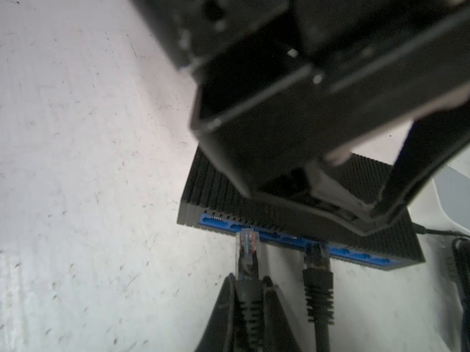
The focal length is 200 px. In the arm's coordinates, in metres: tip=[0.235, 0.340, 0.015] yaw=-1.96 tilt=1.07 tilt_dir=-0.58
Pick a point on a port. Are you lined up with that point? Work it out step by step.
Port: pixel (219, 222)
Going straight down, the gripper lands at: (245, 285)
Gap right in the image ≈ -0.016 m
Gap up in the image ≈ 0.026 m
Image right, in the arm's axes = (cos(yaw), sin(yaw)) = (cos(-1.96), sin(-1.96)) = (-0.379, -0.925)
Image up, in the arm's axes = (-sin(yaw), cos(yaw)) = (0.925, -0.379)
Move = gap right · image right + gap up · image up = -0.016 · (-0.379, -0.925) + 0.026 · (0.925, -0.379) = (0.030, 0.005) m
Goal = tip + move = (0.235, 0.340) + (0.030, 0.005) = (0.265, 0.345) m
Distance to move = √(0.030² + 0.005²) = 0.030 m
Lined up (within 0.02 m)? 0.030 ≥ 0.02, so no
